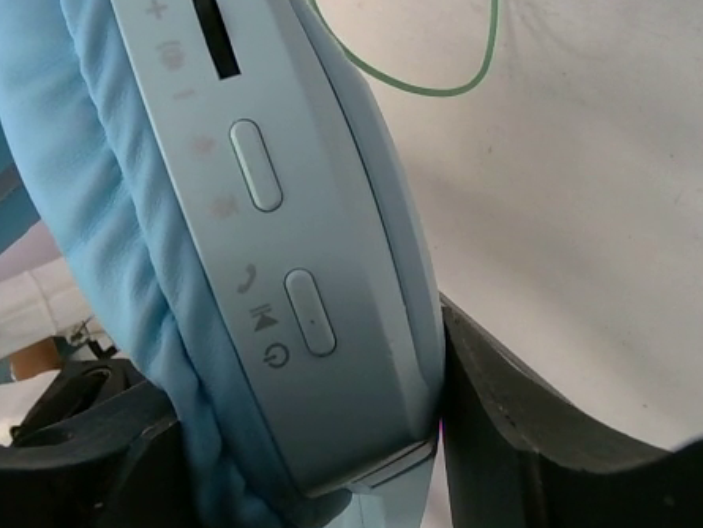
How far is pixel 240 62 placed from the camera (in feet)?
0.293

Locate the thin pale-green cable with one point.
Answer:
(493, 18)

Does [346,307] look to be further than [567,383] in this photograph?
No

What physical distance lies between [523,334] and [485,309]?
0.111 feet

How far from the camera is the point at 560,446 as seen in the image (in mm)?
66

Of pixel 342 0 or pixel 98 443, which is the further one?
pixel 342 0

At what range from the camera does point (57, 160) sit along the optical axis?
0.092 m

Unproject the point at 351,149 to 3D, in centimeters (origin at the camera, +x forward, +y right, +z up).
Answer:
(9.5, 0.0, 1.8)

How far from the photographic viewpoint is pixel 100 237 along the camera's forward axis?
9.2 cm

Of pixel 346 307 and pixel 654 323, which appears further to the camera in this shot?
pixel 654 323

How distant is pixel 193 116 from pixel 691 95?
234mm

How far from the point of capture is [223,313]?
8.8 centimetres

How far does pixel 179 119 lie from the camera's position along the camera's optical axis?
8.8cm

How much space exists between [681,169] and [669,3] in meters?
0.071

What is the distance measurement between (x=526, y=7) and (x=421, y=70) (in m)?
0.094

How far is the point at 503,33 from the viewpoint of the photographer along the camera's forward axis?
0.315 meters

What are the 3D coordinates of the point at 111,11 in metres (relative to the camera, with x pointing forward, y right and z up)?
(0.090, -0.035, 0.037)

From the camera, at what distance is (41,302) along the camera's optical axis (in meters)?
0.537
